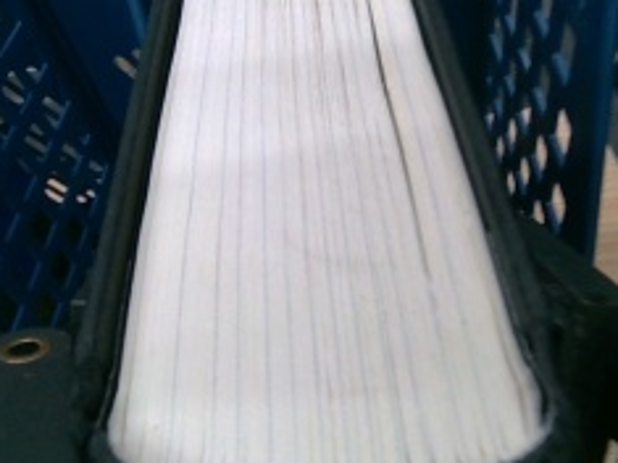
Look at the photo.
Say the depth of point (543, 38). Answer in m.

Approx. 0.137m

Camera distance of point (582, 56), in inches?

Approx. 4.4in

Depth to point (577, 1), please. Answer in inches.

Approx. 4.3in

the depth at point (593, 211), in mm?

Approx. 121mm

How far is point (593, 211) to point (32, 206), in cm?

Approx. 17.2cm

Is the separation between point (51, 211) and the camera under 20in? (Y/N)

Y

